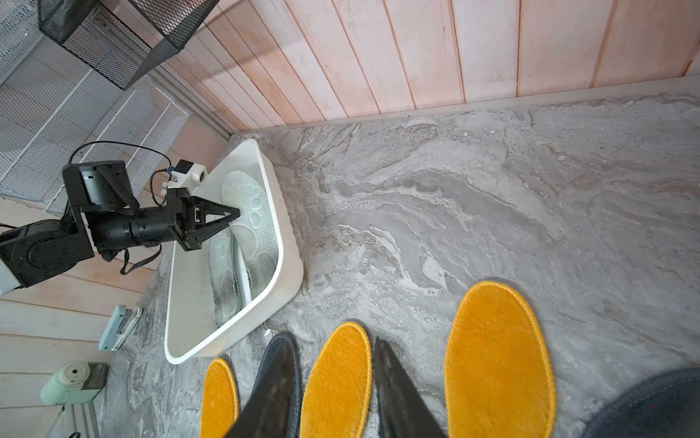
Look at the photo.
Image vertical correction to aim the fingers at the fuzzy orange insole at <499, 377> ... down
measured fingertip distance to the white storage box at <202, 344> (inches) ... 12.4
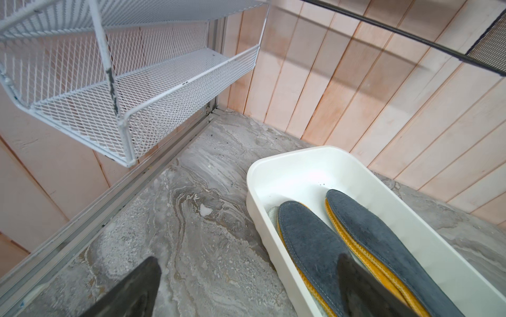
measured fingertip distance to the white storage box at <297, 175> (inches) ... 10.3
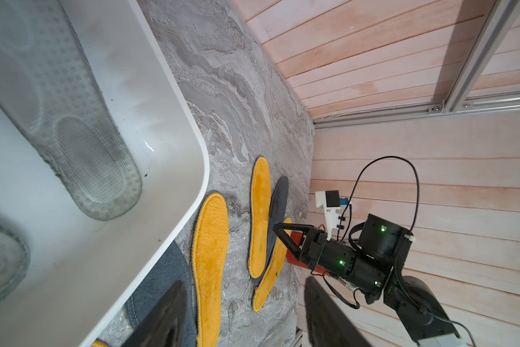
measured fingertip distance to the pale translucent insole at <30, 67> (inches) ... 8.5
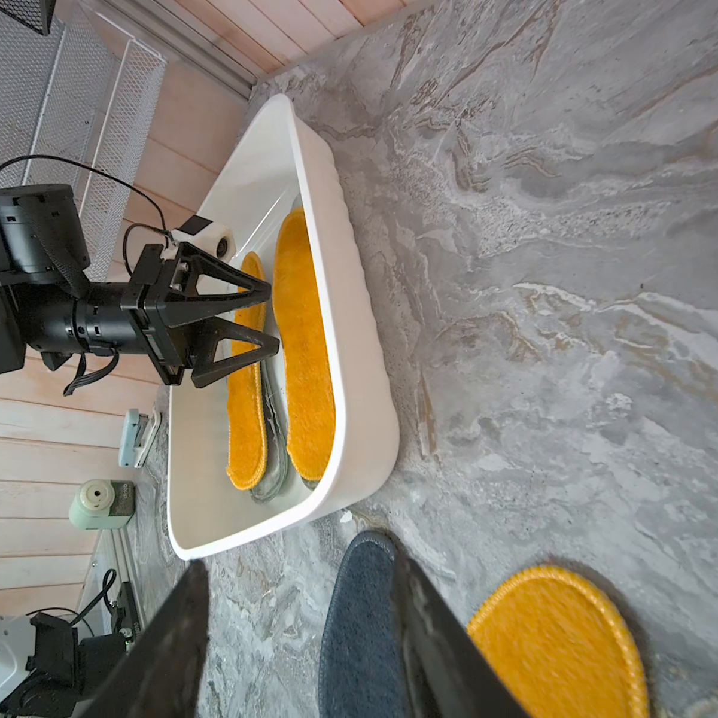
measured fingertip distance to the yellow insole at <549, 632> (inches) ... 5.9
